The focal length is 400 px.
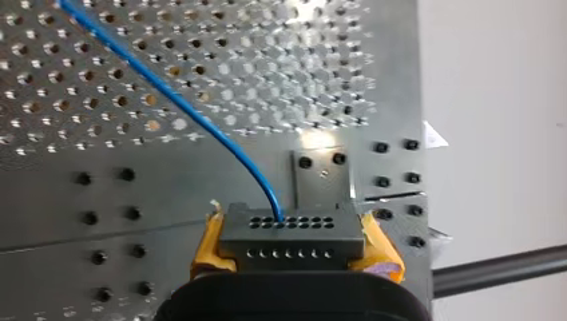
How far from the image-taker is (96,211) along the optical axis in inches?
12.01

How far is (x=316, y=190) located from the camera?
34.0cm

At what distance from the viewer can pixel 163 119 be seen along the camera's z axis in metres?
0.309

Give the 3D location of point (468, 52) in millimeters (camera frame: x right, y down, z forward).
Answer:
(190, -123, 420)

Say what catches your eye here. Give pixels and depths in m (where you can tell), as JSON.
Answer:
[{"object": "silver perforated table", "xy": [54, 194], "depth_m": 0.297}, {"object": "thin blue cable", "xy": [201, 121]}, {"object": "dark grey connector block", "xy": [288, 224], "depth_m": 0.116}]

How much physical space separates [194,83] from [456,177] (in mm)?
291

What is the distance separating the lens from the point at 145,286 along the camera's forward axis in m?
0.319

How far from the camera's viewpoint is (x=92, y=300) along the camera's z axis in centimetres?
31.1

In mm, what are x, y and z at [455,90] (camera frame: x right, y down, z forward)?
(177, -85, 422)

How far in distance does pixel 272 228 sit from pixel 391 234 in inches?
10.69

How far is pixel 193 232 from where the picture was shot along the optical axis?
12.75 inches

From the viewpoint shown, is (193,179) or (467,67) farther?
(467,67)

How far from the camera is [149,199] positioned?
12.32 inches

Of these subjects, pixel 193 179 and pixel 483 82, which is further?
pixel 483 82

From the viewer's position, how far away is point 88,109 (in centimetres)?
29.6

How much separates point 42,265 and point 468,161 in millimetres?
409

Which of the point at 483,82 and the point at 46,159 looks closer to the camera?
the point at 46,159

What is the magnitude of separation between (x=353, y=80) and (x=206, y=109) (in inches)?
4.95
